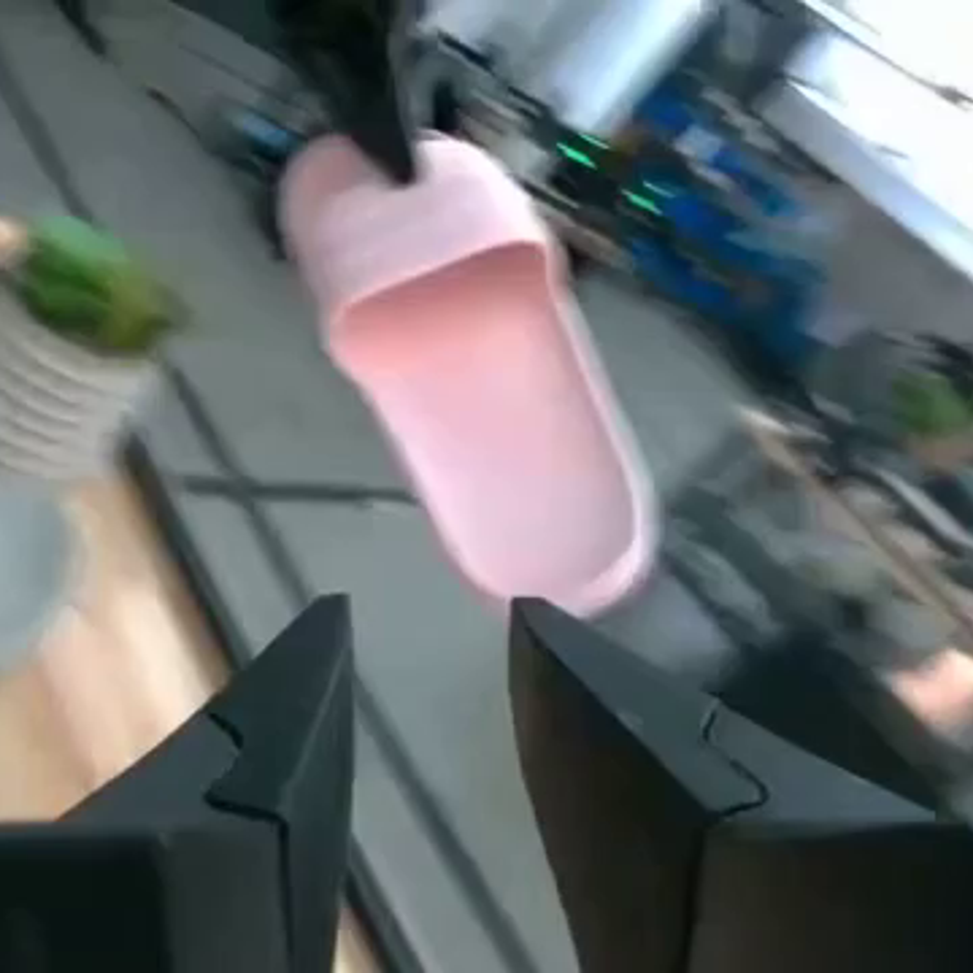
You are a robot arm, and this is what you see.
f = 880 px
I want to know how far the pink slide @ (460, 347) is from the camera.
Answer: It's roughly 36.6 centimeters from the lens.
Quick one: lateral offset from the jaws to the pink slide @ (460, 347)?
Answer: Should be 2.7 centimeters to the right.
